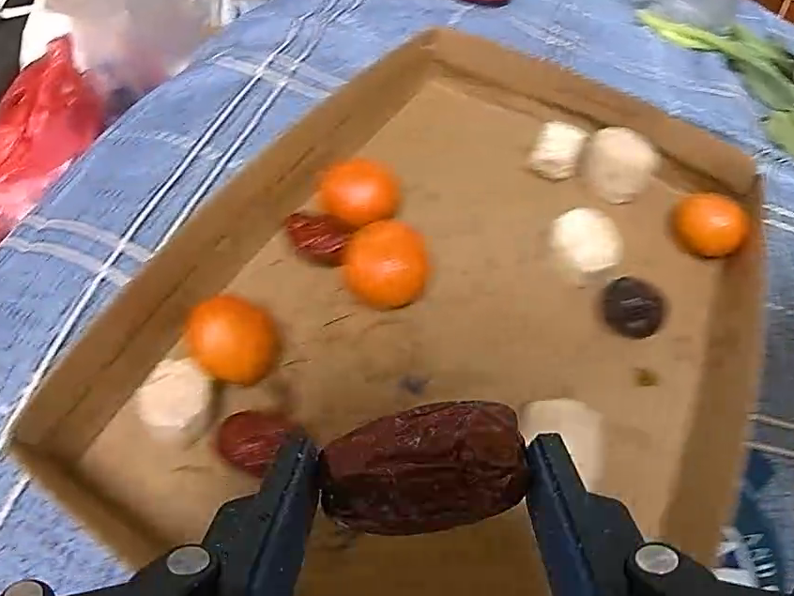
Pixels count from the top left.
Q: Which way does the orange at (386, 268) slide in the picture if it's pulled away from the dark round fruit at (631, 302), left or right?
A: left
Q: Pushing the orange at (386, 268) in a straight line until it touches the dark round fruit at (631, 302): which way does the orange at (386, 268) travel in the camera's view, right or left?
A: right
